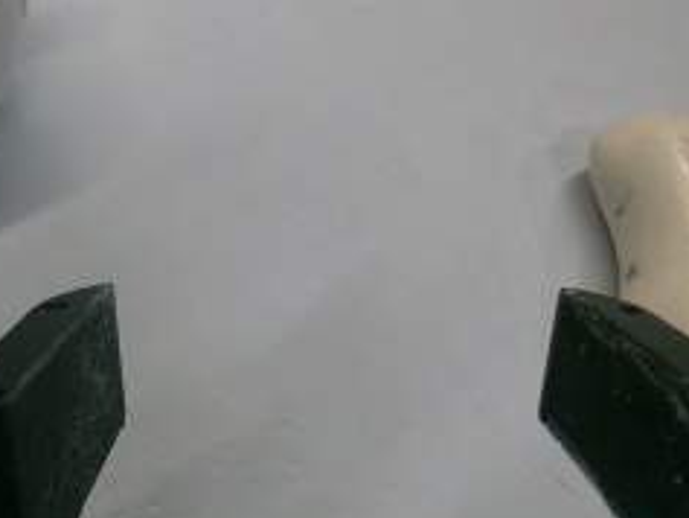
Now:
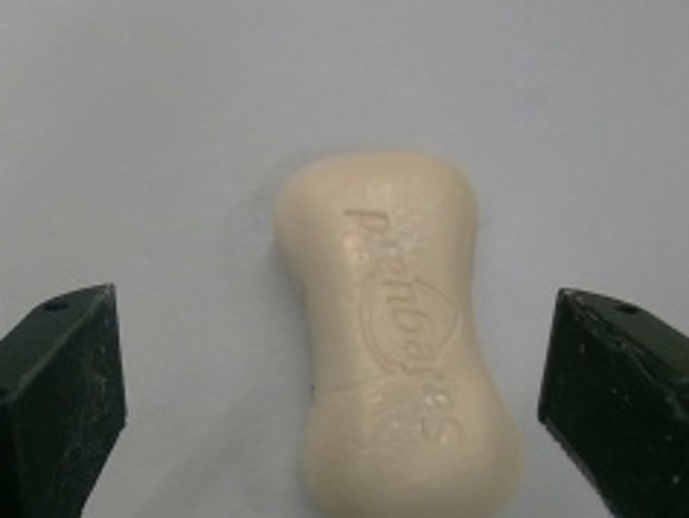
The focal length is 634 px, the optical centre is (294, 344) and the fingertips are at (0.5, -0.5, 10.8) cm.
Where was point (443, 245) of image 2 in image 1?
out of view
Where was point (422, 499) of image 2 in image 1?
out of view
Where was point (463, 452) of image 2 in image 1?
out of view
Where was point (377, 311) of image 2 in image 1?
out of view
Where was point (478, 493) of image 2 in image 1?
out of view
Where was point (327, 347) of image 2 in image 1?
[658, 231]
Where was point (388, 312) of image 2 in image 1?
out of view
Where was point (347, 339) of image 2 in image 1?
[685, 220]
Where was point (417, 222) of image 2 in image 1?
out of view
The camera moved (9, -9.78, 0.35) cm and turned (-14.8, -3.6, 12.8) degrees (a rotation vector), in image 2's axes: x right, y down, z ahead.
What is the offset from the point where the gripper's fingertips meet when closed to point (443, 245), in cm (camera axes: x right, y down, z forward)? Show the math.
In image 1: out of view, so can't triangulate
Estimated depth: about 14.9 cm
Right of the camera = (x - centre x) * depth / focal length = (443 - 294) * 14.9 / 634 = 3.5 cm
Down from the camera = (y - centre y) * depth / focal length = (245 - 344) * 14.9 / 634 = -2.3 cm
Offset = (right, down, depth) - fingertips = (3.5, -2.3, 14.9) - (0.5, -0.5, 10.8) = (3.0, -1.8, 4.1) cm
Between the fingers? no
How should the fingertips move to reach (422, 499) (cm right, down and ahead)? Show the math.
In image 1: out of view, so can't triangulate
Estimated depth: about 13.8 cm
Right of the camera = (x - centre x) * depth / focal length = (422 - 294) * 13.8 / 634 = 2.8 cm
Down from the camera = (y - centre y) * depth / focal length = (499 - 344) * 13.8 / 634 = 3.4 cm
Offset = (right, down, depth) - fingertips = (2.8, 3.4, 13.8) - (0.5, -0.5, 10.8) = (2.3, 3.9, 3.0) cm
Between the fingers? no
